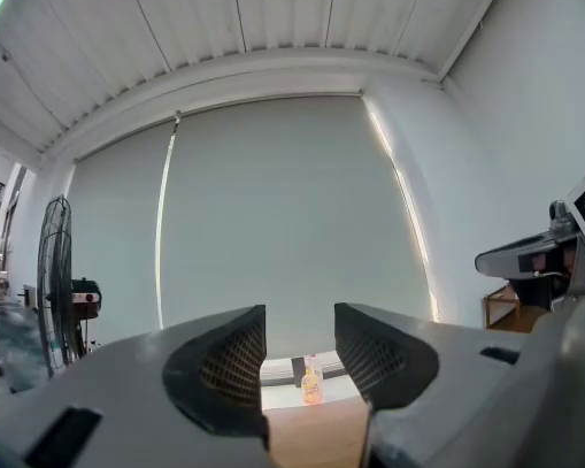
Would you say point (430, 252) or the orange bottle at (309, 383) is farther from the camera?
point (430, 252)
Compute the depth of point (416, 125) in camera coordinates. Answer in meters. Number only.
0.989
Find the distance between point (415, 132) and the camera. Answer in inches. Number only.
38.4
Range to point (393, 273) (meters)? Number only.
0.975
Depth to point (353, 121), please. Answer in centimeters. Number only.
122.0
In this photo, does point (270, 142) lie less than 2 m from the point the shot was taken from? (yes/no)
Yes
